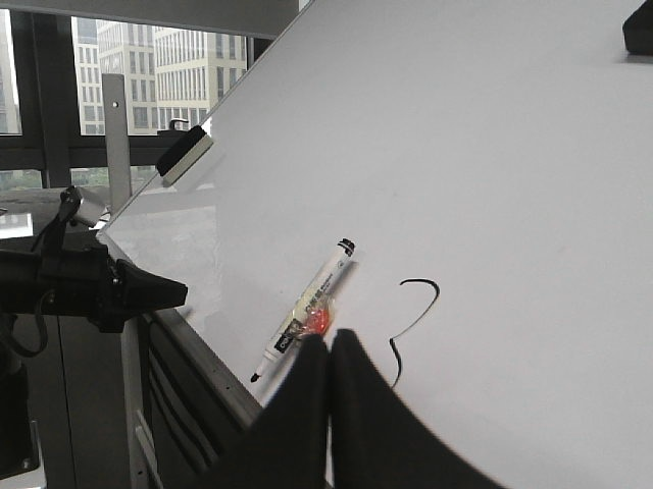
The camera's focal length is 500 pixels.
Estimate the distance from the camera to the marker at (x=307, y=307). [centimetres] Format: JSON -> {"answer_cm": 40.3}
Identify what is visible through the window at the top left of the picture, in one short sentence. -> It is a tall building with many windows.
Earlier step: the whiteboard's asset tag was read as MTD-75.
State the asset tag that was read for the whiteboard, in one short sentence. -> The whiteboard's asset tag was MTD-75.
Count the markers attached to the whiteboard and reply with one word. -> One
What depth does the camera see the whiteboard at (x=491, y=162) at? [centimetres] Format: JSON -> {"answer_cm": 40.4}
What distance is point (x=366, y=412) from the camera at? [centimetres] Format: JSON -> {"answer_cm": 7.8}
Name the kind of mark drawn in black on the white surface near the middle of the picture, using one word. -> Curve
